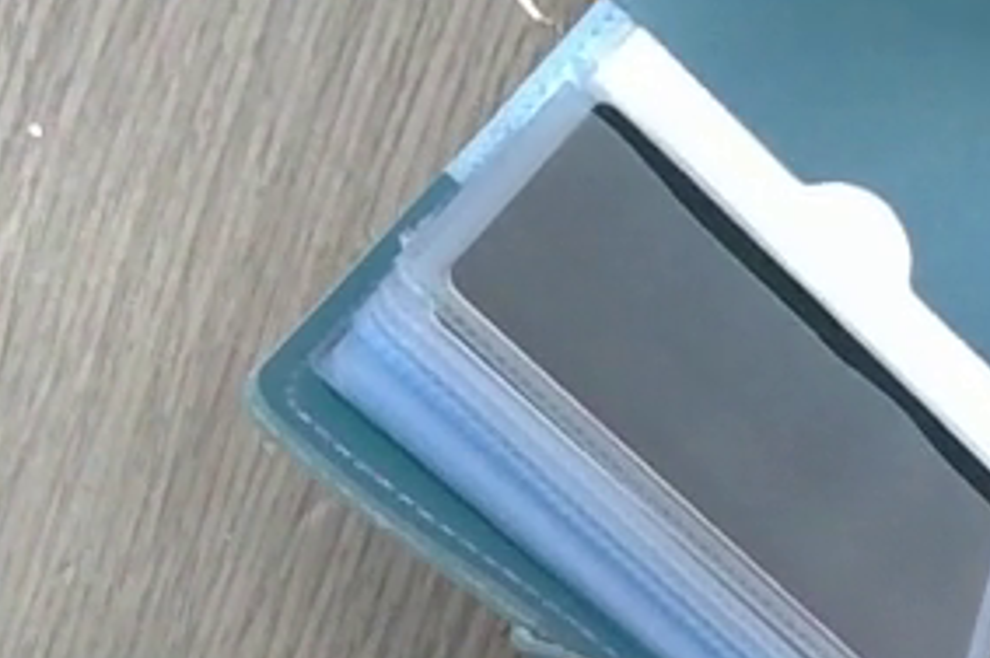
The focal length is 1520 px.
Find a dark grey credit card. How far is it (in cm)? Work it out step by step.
Pixel: (627, 288)
Edges: (522, 190), (982, 610)
Size in pixels = sqrt((982 - 522)^2 + (610 - 190)^2) = 623 px
Physical size: about 8.5 cm
Distance = focal length * physical size / size in pixels = 1520 * 8.5 / 623 = 20.7 cm
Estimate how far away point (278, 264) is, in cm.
21.8
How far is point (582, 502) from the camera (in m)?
0.174
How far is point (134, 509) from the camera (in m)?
0.217
